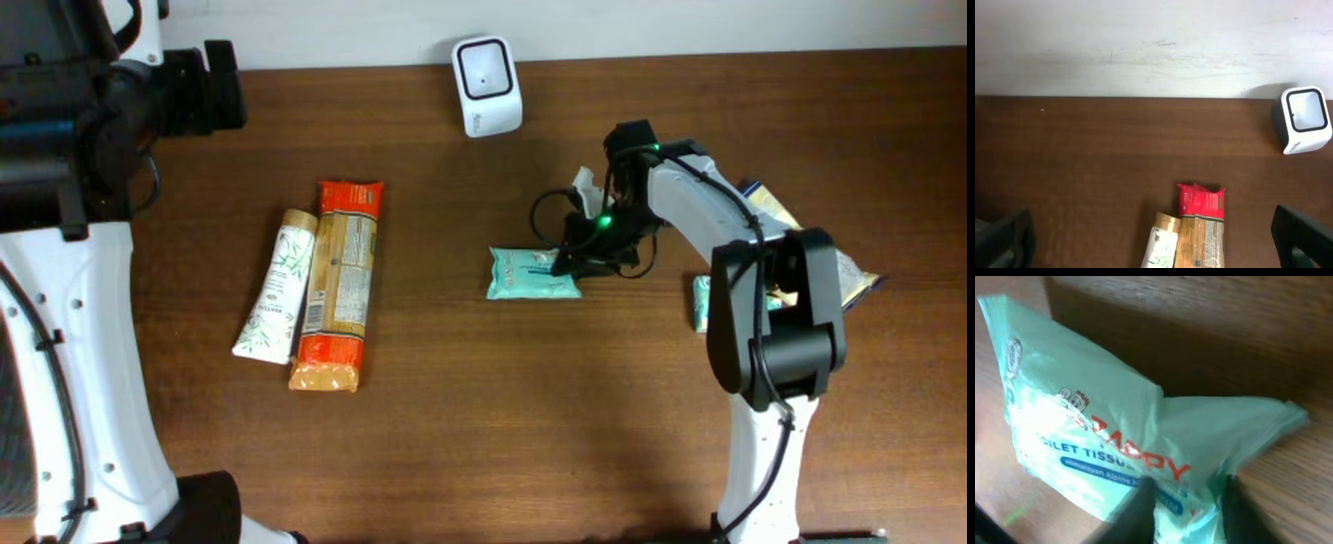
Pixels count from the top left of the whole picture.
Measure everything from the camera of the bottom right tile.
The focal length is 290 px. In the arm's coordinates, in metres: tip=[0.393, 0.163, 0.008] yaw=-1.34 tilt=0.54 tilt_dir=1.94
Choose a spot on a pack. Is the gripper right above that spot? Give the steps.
Pack: pixel (1187, 508)
Where the gripper would land: (1188, 489)
Offset right in the picture ≈ 0.006 m
Offset up in the picture ≈ 0.002 m
Picture right, in the arm's axes = (cos(yaw), sin(yaw)) = (cos(-1.34), sin(-1.34)) = (0.229, -0.973)
Picture up, in the arm's axes = (-sin(yaw), cos(yaw)) = (0.973, 0.229)
Move = offset right × picture right + offset up × picture up = 0.006 × (0.229, -0.973) + 0.002 × (0.973, 0.229) = (0.003, -0.005) m
New position = tip + move = (0.393, 0.163) + (0.003, -0.005) = (0.396, 0.158) m
Distance to move = √(0.003² + (-0.005)²) = 0.006 m
Lined up (within 0.02 m)? 0.006 < 0.02, so yes
